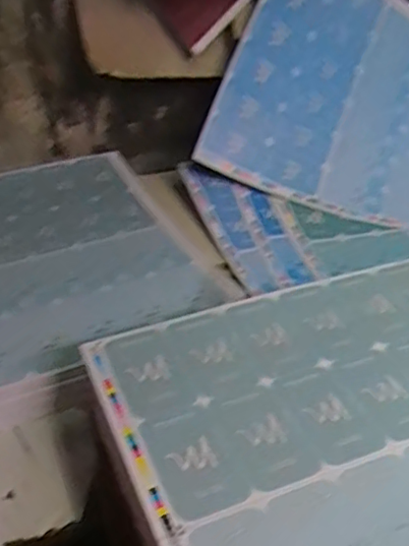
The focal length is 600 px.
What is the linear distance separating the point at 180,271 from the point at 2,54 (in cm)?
42.5

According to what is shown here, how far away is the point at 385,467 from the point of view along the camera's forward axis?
40.0 cm

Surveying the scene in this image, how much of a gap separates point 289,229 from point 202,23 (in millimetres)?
294

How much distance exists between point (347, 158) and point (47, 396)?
578 mm

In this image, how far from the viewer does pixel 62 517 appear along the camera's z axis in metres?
0.506

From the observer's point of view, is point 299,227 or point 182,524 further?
point 299,227

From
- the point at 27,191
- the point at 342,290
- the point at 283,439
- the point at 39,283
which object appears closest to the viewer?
the point at 283,439

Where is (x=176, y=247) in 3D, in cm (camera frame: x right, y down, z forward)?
(-3.4, -2.9, 74.3)

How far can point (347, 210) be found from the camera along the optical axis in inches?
35.54

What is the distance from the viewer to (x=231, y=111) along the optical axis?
87.4cm

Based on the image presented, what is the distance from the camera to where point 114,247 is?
0.744m

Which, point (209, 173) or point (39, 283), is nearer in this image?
point (39, 283)

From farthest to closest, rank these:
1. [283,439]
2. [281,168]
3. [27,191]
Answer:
[281,168]
[27,191]
[283,439]

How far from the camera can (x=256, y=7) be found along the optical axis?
86.5 cm

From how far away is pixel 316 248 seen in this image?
33.45 inches

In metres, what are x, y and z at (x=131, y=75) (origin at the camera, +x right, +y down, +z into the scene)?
(-0.097, -0.264, 0.859)

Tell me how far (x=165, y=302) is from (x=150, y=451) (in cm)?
25.9

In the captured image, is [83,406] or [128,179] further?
[128,179]

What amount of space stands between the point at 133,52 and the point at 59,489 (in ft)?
1.927

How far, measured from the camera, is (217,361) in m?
0.488

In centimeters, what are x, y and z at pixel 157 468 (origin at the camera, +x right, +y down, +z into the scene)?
(-3.3, 13.5, 40.4)

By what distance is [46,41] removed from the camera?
0.840m
